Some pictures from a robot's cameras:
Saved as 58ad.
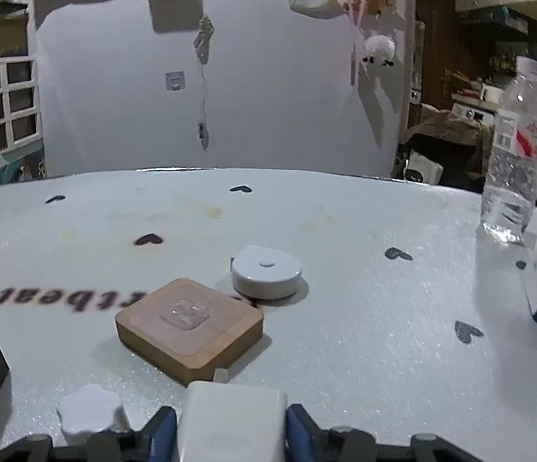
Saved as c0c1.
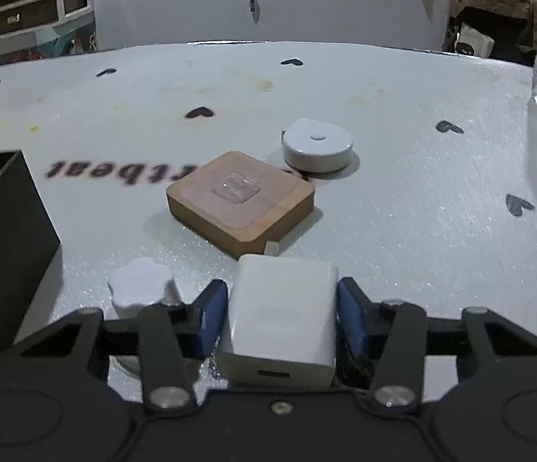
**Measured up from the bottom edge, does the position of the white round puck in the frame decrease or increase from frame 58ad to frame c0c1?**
increase

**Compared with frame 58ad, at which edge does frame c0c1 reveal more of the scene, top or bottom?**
bottom

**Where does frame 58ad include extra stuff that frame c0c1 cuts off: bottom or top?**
top

